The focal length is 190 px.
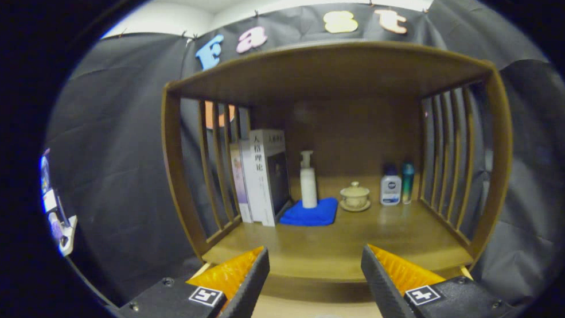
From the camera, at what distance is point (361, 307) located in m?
0.218

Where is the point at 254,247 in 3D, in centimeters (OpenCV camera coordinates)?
(-6.7, 20.8, 35.0)

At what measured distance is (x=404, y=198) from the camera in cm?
46.3

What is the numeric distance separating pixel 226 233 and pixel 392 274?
1.368 ft

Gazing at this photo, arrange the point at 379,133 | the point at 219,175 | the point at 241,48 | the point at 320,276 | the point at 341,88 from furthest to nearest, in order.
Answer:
the point at 241,48 → the point at 379,133 → the point at 219,175 → the point at 341,88 → the point at 320,276

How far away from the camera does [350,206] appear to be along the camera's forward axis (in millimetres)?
474

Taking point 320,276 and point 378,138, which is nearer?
point 320,276

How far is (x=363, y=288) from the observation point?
27.3 cm

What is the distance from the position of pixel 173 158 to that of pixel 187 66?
1193 millimetres

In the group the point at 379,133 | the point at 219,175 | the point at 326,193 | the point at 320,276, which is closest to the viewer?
the point at 320,276

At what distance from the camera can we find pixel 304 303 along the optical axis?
0.871ft

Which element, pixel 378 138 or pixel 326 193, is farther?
pixel 326 193

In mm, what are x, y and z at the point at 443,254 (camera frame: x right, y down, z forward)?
(279, 189, 197)

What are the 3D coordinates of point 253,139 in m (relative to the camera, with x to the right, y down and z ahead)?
(-0.067, -0.052, 0.434)

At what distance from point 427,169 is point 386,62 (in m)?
0.388

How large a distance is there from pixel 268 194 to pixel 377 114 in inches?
15.56

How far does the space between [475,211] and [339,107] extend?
82.8 centimetres

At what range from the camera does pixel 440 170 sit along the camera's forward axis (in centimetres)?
34.0

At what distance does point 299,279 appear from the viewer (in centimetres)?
24.2

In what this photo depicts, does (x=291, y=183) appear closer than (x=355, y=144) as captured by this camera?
No

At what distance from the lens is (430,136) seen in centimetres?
40.0

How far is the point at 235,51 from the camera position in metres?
1.007

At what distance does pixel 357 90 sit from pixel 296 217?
0.390m
